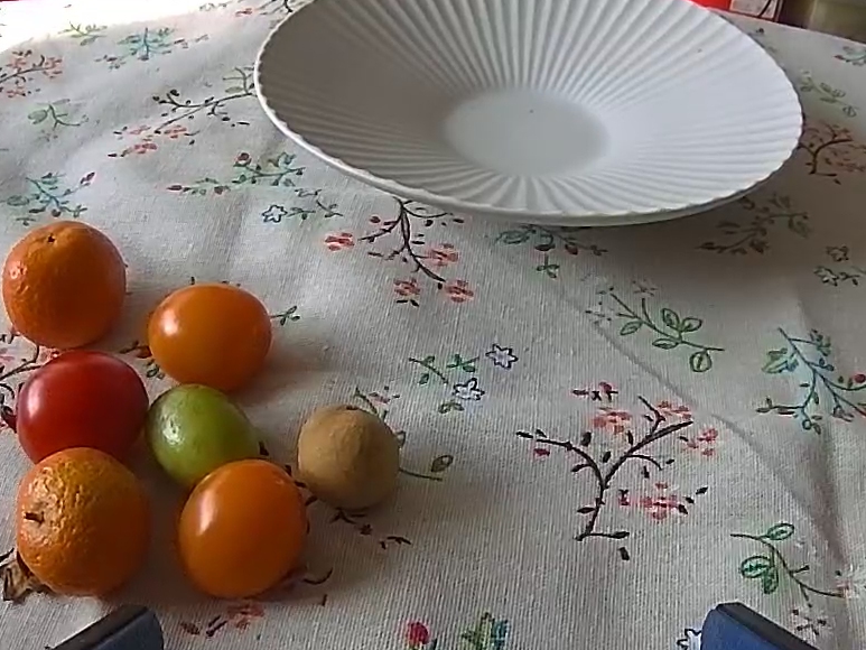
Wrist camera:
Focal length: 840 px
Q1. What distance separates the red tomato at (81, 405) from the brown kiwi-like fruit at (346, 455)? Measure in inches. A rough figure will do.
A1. That's roughly 3 inches.

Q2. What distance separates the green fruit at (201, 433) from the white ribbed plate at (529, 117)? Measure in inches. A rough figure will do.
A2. That's roughly 8 inches.

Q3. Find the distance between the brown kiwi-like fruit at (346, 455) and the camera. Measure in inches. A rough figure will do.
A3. 8 inches, roughly.

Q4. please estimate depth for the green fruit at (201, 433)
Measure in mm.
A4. It's about 210 millimeters away.

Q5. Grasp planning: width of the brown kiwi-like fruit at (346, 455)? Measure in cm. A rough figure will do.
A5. Probably around 3 centimeters.

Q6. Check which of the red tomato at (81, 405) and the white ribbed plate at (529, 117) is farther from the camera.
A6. The white ribbed plate is farther.

